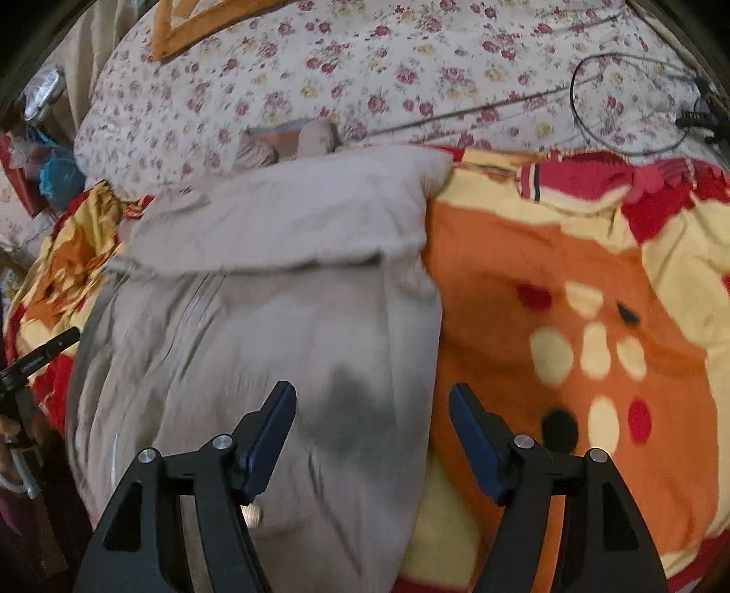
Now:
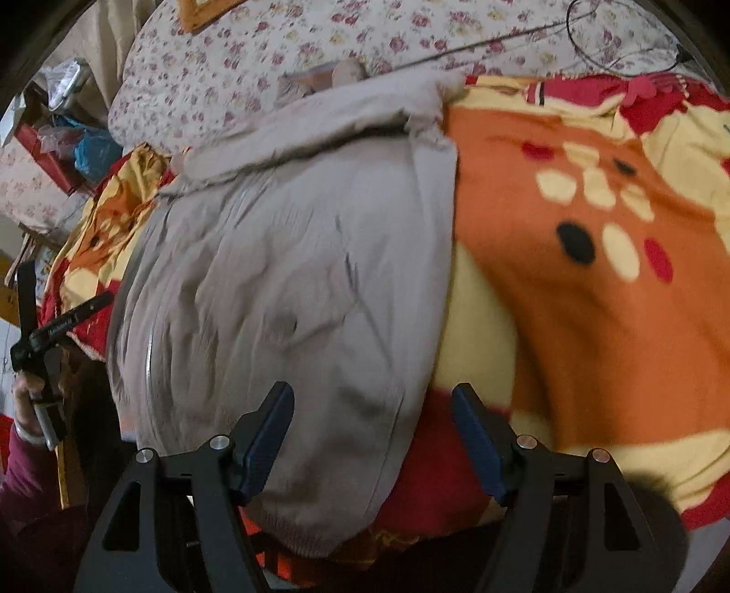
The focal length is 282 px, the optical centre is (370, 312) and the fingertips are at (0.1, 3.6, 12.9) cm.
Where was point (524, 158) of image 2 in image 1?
[517, 305]
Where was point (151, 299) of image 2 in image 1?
[104, 439]
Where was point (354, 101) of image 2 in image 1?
[320, 207]
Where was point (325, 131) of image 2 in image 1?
[283, 259]
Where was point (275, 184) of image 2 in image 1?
[225, 310]
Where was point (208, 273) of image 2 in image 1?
[160, 433]
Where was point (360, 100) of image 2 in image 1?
[327, 206]
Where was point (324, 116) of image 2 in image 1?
[282, 225]
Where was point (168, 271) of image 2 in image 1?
[118, 409]
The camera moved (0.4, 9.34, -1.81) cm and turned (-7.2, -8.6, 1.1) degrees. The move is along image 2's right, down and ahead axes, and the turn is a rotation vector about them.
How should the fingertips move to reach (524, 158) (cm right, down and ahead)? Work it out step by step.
Same point in image 1: (517, 305)
Lens distortion: too large to triangulate
Depth by eye ≈ 16.5 cm
Right of the camera ≈ 11.6 cm
Down from the camera ≈ -11.7 cm
Offset = (right, down, depth) − fingertips = (11.6, -11.7, 16.5) − (0.1, 3.6, 12.9) = (11.5, -15.3, 3.6) cm
Between the fingers? no
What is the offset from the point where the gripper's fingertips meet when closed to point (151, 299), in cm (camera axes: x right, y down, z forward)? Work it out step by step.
Same point in image 1: (104, 439)
Lens distortion: too large to triangulate
Depth by eye ≈ 18.7 cm
Right of the camera ≈ -18.8 cm
Down from the camera ≈ -1.1 cm
Offset = (right, down, depth) − fingertips = (-18.8, -1.1, 18.7) − (0.1, 3.6, 12.9) = (-18.9, -4.7, 5.8) cm
Between the fingers? no
